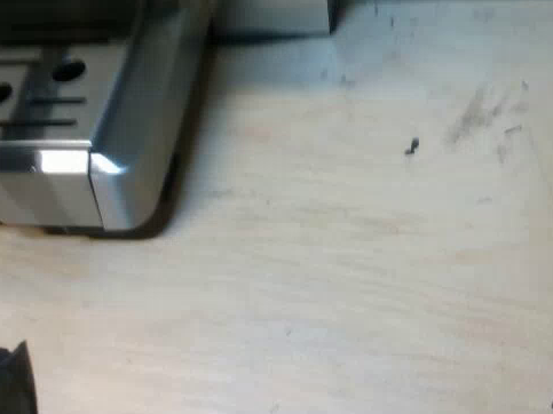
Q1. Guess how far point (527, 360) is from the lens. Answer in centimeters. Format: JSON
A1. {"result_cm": 30.4}

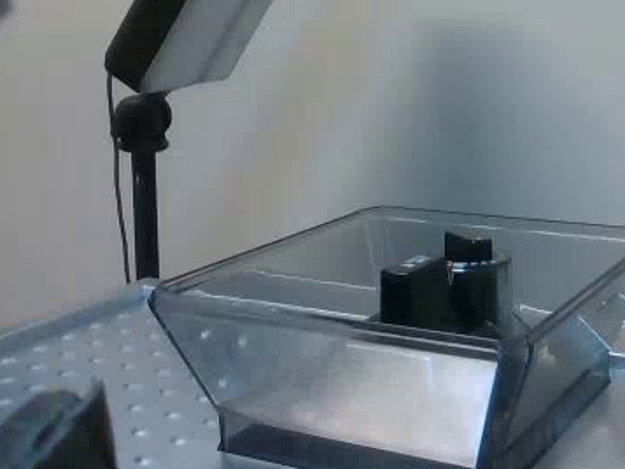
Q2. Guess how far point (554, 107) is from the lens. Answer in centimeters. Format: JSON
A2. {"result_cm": 122.1}

